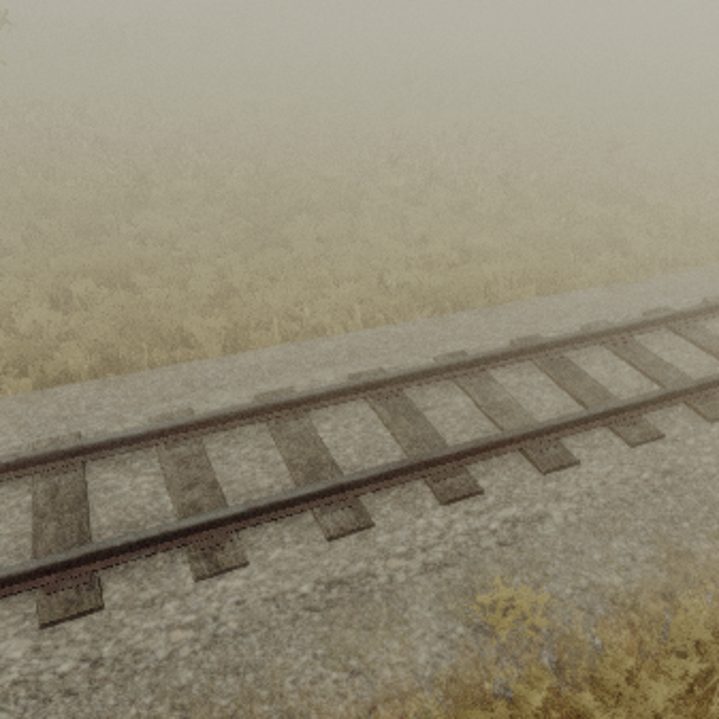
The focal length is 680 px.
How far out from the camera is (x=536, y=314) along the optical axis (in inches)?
384

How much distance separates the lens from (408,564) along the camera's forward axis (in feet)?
18.2

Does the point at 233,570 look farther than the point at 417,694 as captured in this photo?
Yes

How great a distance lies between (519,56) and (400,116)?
1397 cm

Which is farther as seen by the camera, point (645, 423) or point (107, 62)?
point (107, 62)

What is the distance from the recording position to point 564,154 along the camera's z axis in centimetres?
1733

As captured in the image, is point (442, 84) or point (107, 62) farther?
point (107, 62)

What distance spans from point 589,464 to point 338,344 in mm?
3916

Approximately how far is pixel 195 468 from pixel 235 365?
2.33 meters

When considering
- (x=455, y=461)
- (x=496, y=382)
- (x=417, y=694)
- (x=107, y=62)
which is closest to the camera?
(x=417, y=694)

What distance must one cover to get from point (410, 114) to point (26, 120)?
33.9ft

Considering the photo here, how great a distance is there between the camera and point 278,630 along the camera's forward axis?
513 centimetres

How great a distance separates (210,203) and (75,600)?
11.3m

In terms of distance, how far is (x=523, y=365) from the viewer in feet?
26.8

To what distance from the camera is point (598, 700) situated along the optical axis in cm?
456

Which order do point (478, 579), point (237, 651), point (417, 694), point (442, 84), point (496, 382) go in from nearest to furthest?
point (417, 694)
point (237, 651)
point (478, 579)
point (496, 382)
point (442, 84)

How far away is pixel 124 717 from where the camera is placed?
4.59m

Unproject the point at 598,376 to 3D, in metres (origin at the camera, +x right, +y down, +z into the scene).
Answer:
(2.86, 0.20, 7.89)

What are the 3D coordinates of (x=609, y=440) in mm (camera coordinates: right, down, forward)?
(2594, 832, 6753)

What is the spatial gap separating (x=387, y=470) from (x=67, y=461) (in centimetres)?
302

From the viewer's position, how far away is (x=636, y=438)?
6.66m

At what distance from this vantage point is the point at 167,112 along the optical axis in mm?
23598
